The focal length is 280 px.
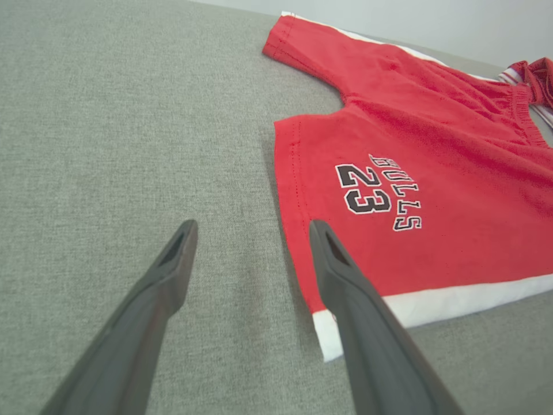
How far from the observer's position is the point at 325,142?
0.18m

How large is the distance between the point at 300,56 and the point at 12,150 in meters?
0.22

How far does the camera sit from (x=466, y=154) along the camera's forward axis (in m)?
0.23

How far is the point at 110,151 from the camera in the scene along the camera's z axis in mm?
149

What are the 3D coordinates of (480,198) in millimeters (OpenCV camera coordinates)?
(152, -7, 221)

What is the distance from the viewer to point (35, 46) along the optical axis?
181 mm

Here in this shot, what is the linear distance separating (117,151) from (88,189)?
2.8 cm

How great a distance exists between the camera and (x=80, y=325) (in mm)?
109

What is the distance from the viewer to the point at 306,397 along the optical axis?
0.423 feet

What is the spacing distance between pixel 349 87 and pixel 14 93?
24.1 cm

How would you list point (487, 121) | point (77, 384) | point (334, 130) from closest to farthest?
point (77, 384) → point (334, 130) → point (487, 121)

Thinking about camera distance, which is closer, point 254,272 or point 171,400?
point 171,400

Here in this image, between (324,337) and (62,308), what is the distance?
116 mm

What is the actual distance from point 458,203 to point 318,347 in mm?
146

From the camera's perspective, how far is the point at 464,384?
162mm

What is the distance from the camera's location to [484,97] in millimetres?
295

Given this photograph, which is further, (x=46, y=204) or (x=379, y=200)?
(x=379, y=200)

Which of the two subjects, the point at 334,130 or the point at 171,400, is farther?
the point at 334,130

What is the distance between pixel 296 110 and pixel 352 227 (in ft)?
0.34

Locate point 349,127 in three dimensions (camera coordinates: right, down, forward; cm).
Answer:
(5.0, -5.5, 19.7)

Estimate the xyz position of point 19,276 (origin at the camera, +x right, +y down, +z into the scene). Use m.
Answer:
(-0.112, 0.030, 0.109)

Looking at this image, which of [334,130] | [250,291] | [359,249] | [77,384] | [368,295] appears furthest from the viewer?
[334,130]

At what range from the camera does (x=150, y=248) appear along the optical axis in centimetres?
13.3
